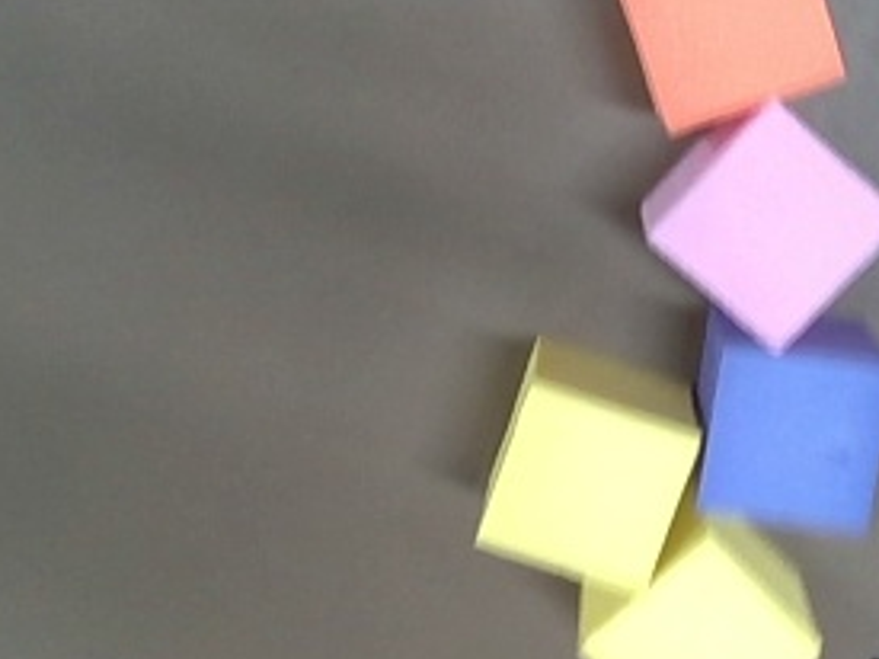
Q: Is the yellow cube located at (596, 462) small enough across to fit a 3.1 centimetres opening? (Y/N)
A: N
